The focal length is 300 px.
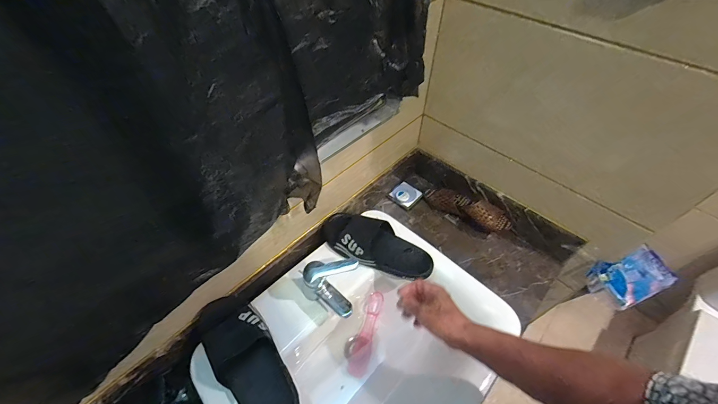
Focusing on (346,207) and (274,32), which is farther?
(346,207)

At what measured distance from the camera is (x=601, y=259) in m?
0.761

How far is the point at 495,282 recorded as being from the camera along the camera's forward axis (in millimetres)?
813

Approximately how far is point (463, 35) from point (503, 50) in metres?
0.094

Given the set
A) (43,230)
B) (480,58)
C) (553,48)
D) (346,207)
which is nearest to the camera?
(43,230)

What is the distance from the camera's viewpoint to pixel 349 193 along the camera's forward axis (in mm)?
814

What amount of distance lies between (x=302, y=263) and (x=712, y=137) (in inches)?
31.65

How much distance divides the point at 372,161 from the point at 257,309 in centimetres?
47.2

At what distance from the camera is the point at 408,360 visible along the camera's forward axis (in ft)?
2.226

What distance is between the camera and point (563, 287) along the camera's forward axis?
89.7 cm

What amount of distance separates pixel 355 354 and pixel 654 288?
2.583ft

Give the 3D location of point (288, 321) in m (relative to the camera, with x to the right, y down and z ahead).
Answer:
(-0.147, 0.248, 0.628)

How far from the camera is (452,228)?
91.1 cm

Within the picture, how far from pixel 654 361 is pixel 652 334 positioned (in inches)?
3.94

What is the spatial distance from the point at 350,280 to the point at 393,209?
13.11 inches

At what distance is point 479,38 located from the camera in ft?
2.192

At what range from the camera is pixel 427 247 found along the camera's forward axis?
74.7cm

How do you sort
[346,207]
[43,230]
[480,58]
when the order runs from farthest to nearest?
[346,207]
[480,58]
[43,230]

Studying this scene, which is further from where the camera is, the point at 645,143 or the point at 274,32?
the point at 645,143

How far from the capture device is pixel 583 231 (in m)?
0.753

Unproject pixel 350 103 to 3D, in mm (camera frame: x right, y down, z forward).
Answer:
(-16, -185, 569)

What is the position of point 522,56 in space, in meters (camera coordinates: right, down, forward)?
(0.341, -0.303, 0.632)

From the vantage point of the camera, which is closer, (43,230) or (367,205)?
(43,230)
